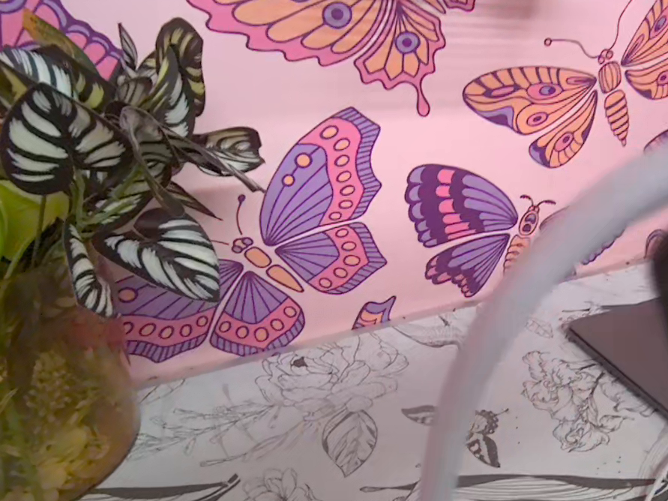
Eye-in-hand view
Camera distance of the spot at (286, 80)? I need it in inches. The range from the camera to the spot at (286, 80) is 18.5 inches.
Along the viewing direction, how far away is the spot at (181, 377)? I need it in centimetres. The spot at (181, 377) has a depth from the camera of 51.5 centimetres.
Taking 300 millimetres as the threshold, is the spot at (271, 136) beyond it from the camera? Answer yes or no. yes
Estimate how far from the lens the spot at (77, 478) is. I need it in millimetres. The spot at (77, 478) has a depth from the camera of 383 millimetres.
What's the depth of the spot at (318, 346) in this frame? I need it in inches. The camera is separated from the spot at (318, 346) by 20.8 inches.
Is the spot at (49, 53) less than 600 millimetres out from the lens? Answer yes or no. yes
